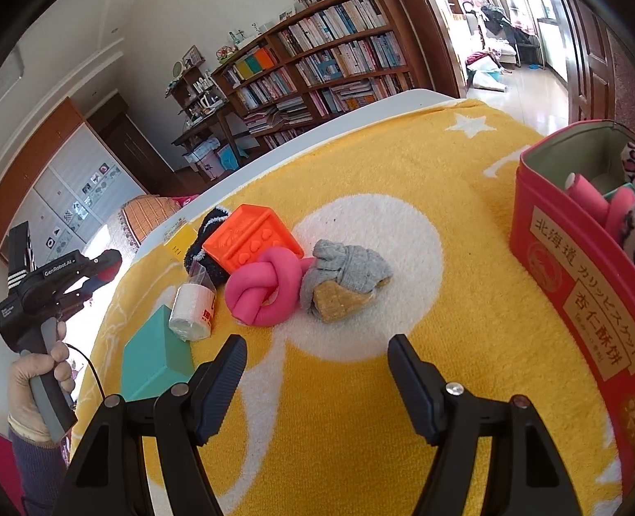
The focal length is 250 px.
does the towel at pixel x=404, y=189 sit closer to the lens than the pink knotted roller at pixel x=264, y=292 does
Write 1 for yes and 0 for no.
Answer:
0
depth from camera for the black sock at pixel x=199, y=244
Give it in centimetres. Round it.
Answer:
21
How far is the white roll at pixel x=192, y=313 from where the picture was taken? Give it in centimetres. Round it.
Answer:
18
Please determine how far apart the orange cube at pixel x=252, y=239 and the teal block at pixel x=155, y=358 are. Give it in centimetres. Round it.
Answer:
13
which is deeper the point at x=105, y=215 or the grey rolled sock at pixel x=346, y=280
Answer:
point at x=105, y=215
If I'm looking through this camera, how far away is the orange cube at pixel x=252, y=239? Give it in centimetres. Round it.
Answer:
18
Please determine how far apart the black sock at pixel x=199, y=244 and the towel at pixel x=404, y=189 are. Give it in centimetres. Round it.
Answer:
19
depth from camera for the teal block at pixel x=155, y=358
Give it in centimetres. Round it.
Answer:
16
